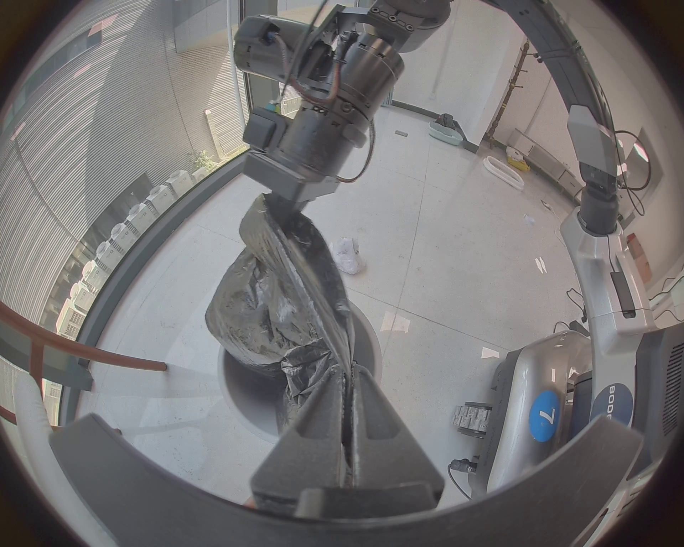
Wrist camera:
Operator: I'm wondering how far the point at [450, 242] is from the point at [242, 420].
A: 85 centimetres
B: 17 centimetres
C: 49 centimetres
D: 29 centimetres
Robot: A
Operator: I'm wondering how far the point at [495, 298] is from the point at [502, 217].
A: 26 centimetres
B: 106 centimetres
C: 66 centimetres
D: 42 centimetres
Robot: C
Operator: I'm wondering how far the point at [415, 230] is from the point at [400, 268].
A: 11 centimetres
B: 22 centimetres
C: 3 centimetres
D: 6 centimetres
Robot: B
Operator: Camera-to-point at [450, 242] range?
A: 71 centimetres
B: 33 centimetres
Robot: A
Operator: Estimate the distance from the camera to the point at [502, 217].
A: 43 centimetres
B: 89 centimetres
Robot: B
